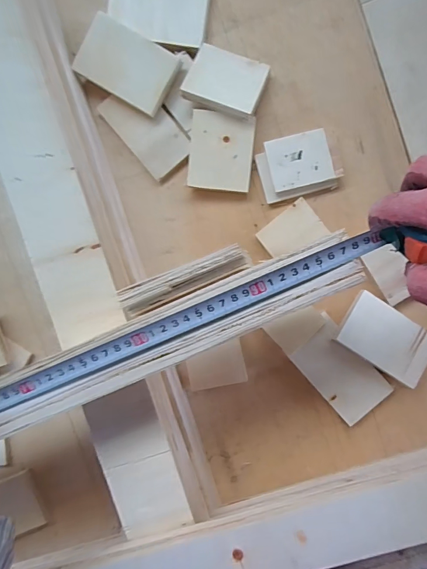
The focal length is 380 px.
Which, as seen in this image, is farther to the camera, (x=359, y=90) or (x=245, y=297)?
(x=359, y=90)

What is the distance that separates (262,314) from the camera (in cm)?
28.9

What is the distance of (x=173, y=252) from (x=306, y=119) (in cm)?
22.9

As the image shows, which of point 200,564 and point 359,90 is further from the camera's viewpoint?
point 359,90

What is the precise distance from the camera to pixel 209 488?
45.4cm

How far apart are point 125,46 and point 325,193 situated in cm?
28.5

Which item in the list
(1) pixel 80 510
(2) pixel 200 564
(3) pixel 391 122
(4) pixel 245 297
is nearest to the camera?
(4) pixel 245 297

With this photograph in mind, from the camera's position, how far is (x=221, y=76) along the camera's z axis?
0.437 m

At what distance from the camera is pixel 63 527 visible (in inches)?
21.30

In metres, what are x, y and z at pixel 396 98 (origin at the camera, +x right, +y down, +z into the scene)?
(0.216, -0.218, 0.424)

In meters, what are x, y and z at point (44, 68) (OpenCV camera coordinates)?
(-0.163, -0.212, 0.400)

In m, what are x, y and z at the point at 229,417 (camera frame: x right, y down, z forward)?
(0.023, 0.167, 0.476)

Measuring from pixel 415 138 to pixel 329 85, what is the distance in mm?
119

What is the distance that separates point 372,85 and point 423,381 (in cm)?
36.2

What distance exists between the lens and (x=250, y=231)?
1.533 ft

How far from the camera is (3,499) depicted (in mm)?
498

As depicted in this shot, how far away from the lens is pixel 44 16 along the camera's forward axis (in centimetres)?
44.0

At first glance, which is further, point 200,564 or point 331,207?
point 331,207

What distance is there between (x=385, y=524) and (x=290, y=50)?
0.517m

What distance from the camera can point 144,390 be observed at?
0.380 metres

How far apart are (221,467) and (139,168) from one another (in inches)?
15.33

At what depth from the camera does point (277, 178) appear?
43.9 cm

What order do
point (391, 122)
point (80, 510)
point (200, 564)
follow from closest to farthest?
point (200, 564) → point (391, 122) → point (80, 510)
